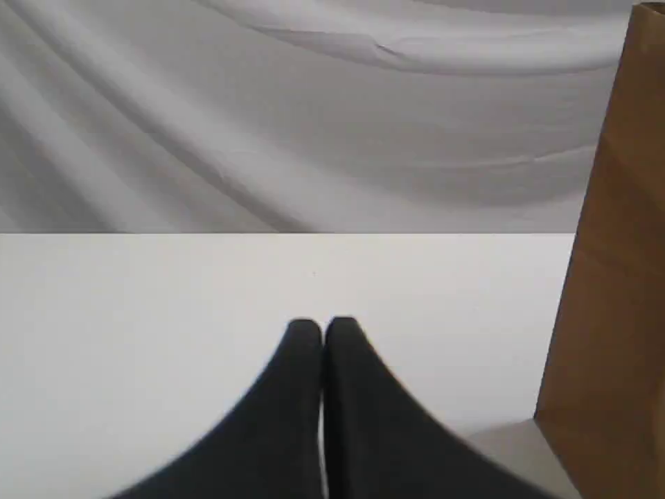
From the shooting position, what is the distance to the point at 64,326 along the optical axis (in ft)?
1.760

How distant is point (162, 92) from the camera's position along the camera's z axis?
1100 mm

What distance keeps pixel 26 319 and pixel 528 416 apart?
16.48 inches

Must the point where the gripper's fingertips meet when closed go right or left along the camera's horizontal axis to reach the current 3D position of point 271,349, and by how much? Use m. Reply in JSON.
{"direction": "left", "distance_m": 0.049}

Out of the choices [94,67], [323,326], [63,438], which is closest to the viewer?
[63,438]

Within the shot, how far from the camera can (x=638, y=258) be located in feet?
1.129

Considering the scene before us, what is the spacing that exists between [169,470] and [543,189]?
4.481 ft

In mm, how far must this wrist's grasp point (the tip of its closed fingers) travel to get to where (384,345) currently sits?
405

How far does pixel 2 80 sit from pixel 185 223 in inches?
16.18

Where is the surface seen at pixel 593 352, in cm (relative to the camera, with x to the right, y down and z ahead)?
(15.3, 6.0, 37.7)

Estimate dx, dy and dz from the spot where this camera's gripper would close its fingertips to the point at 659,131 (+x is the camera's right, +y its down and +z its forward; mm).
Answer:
(167, -83, 198)

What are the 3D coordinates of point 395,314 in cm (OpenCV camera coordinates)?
(5.6, 5.8, 56.5)

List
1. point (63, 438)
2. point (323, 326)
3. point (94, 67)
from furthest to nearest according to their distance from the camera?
1. point (94, 67)
2. point (323, 326)
3. point (63, 438)

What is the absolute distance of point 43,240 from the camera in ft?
2.266

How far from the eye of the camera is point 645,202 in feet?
1.101

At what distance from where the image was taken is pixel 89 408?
44.4 cm

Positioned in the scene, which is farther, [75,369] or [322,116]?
[322,116]

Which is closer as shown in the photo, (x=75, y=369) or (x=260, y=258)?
(x=75, y=369)

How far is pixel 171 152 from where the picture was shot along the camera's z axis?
3.820 feet

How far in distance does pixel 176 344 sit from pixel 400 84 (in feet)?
2.517

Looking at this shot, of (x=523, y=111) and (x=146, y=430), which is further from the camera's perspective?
(x=523, y=111)

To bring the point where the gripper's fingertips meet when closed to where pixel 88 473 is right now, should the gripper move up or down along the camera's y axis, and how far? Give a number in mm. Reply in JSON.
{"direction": "down", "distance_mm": 114}

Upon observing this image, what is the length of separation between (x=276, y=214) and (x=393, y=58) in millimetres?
383

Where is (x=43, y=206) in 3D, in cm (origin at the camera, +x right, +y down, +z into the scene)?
(-54.7, -8.2, 117.4)

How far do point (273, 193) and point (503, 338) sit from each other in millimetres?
768

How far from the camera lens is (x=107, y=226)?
121.8cm

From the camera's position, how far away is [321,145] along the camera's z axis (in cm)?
118.8
